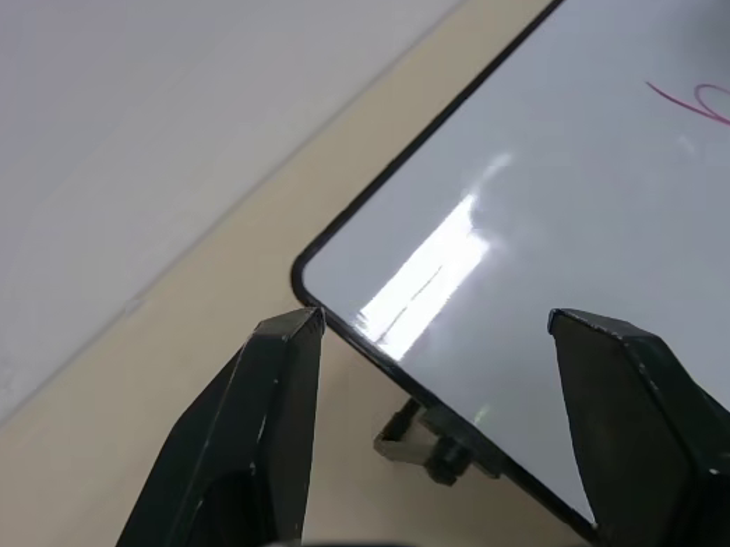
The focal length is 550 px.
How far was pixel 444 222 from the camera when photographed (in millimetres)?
203

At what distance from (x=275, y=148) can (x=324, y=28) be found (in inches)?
4.27

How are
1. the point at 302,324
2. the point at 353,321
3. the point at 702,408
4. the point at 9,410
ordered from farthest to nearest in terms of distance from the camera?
the point at 9,410 > the point at 353,321 > the point at 302,324 > the point at 702,408

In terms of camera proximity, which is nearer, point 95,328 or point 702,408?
point 702,408

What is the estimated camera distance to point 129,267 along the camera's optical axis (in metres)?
0.388

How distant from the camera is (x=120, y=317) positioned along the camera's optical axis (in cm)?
38.1

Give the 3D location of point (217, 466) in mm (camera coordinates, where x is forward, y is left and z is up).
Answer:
(62, 16, -22)

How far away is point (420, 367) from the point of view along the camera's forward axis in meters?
0.181

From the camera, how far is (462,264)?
19.7 cm

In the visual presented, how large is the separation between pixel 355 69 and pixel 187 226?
0.181 metres

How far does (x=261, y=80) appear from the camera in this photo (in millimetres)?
428

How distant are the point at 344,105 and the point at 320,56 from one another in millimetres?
43

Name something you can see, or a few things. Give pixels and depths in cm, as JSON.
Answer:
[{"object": "little black knob", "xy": [448, 462], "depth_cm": 17.0}]

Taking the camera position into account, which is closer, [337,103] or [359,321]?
[359,321]

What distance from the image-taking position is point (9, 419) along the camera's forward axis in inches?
14.30

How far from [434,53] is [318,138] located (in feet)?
0.432

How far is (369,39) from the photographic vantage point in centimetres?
44.7

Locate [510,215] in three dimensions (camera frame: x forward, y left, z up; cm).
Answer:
(20.7, -5.5, 2.2)
